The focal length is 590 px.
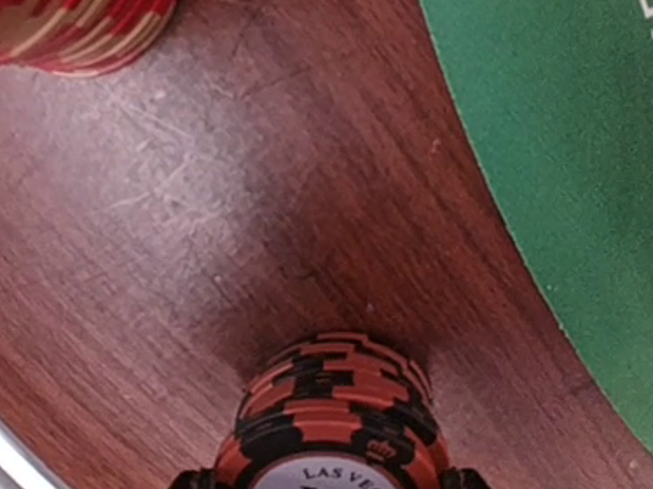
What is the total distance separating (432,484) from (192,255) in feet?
0.206

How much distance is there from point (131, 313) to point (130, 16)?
0.063m

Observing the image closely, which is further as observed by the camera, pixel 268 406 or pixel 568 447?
pixel 568 447

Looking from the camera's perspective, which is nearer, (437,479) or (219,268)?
(437,479)

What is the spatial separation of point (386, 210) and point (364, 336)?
0.026 m

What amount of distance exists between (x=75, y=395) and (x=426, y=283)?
84mm

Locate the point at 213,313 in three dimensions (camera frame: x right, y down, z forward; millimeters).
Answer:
(-23, 14, 120)

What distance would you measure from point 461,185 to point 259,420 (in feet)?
0.186

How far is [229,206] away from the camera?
11.3 cm

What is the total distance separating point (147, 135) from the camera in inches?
4.29

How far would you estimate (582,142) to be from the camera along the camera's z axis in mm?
106

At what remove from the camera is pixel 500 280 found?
0.384 ft

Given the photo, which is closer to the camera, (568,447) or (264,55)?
(264,55)

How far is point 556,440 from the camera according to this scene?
13.0cm

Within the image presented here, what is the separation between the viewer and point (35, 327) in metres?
0.123

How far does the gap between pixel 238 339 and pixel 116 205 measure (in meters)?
0.037

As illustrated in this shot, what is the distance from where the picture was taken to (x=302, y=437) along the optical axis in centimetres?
9.0

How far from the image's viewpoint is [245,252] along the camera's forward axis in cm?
11.6

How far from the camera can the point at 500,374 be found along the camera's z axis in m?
0.124

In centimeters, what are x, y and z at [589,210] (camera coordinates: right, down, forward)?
(5.2, -0.6, 11.0)

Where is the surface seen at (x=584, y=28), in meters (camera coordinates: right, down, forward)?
(0.049, -0.040, 0.099)
